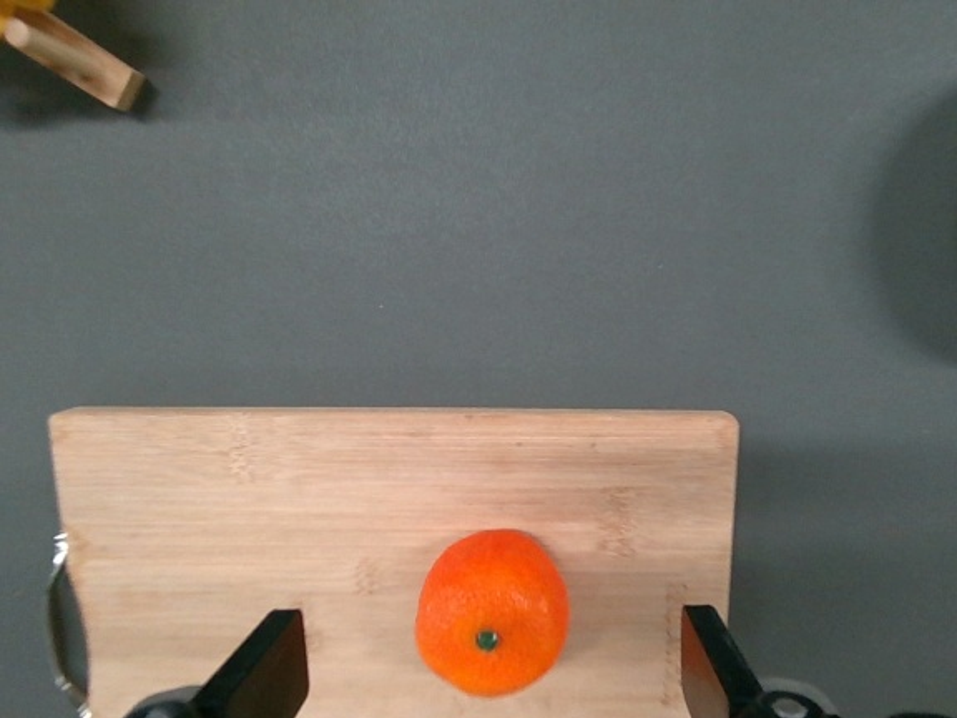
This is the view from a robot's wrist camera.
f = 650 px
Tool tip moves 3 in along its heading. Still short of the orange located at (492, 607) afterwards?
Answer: Yes
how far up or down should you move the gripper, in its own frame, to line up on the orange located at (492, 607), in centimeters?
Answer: You'd move 3.0 cm down.
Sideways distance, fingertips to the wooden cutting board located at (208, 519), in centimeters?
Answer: Estimate: 15.2 cm left.
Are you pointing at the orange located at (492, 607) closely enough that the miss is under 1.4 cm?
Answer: No
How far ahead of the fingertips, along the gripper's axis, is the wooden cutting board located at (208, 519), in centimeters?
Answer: The wooden cutting board located at (208, 519): 15.1 cm.
